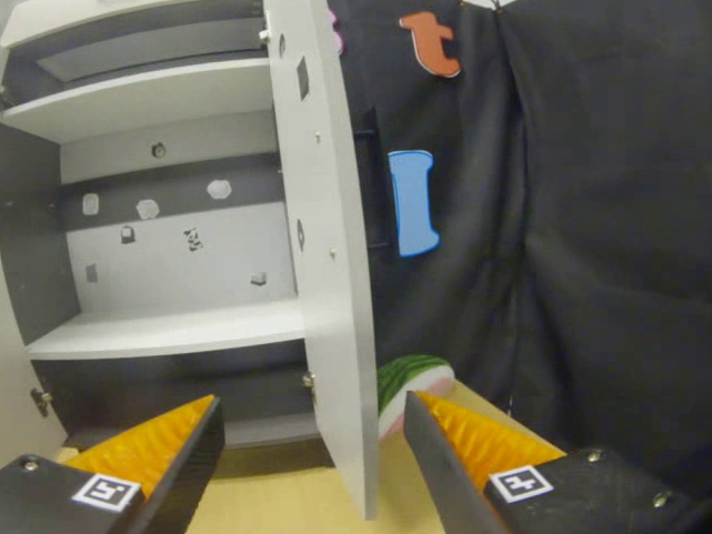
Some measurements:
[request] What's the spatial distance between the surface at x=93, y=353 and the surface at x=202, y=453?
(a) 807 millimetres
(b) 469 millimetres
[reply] b
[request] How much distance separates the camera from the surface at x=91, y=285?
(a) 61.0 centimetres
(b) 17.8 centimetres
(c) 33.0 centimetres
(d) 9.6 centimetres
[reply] a
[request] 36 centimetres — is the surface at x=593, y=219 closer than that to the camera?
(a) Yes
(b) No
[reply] b
